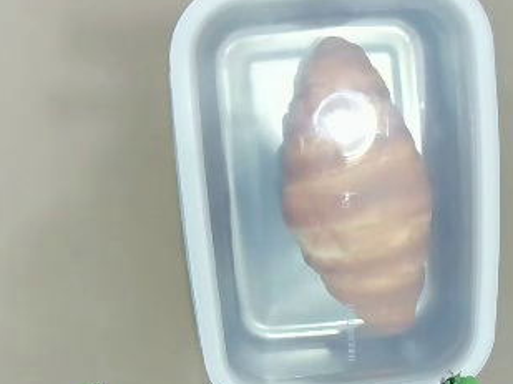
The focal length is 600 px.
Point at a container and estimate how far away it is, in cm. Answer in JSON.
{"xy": [286, 353], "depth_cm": 32.7}
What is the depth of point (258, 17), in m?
0.26
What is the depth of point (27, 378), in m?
0.33
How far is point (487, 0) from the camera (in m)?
0.28
